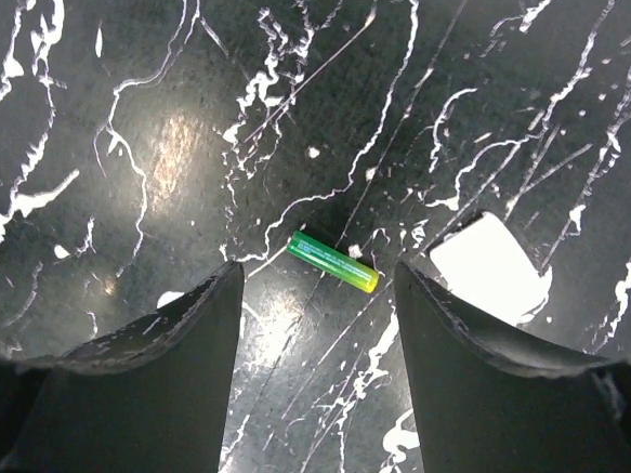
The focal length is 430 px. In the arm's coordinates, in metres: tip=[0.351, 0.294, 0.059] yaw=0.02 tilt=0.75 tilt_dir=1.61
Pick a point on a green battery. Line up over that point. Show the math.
Green battery: at (303, 246)
Going straight down, the gripper lands at: (323, 251)
Offset right in the picture ~ -0.009 m
Offset up in the picture ~ 0.002 m
Picture right, in the arm's axes = (cos(yaw), sin(yaw)) = (cos(0.02), sin(0.02)) = (1.000, 0.020)
Picture up, in the arm's axes = (-sin(yaw), cos(yaw)) = (-0.020, 1.000)
Move = offset right * picture right + offset up * picture up = -0.009 * (1.000, 0.020) + 0.002 * (-0.020, 1.000) = (-0.009, 0.002) m
Goal = tip + move = (0.351, 0.294) + (-0.009, 0.002) = (0.342, 0.296) m
Length of the move = sqrt((-0.009)**2 + 0.002**2) = 0.009 m
Lined up already (within 0.02 m)? 0.009 < 0.02, so yes
